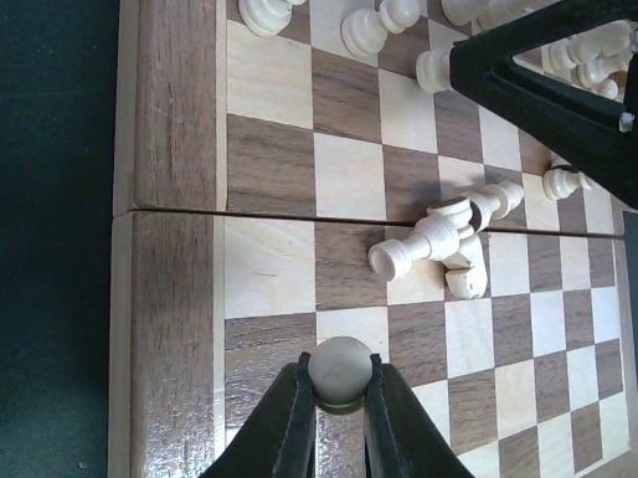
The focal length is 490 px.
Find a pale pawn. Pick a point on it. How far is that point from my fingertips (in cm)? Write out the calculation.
Where the fingertips would meet: pixel (342, 388), depth ~ 9.6 cm
Pale pawn: pixel (343, 364), depth ~ 8.2 cm
Forward = object depth - fingertip depth = 8.2 - 9.6 = -1.4 cm
Right of the fingertips ~ 0.0 cm
Down from the fingertips ~ -0.9 cm
Total distance = sqrt(forward**2 + right**2 + down**2) = sqrt((-1.4)**2 + 0.0**2 + (-0.9)**2) = 1.7 cm
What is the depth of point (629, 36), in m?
0.24
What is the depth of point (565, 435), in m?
0.24
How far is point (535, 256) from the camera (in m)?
0.23
